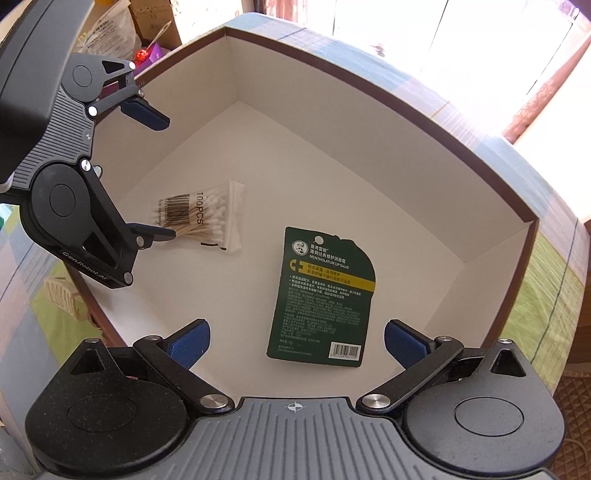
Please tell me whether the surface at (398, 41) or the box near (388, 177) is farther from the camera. The surface at (398, 41).
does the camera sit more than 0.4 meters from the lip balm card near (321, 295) No.
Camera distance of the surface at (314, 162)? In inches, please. 11.2 inches.
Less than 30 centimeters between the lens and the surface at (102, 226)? Yes.
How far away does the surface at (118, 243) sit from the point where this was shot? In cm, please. 16.6 centimeters.
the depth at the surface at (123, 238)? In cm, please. 16.5 centimeters.
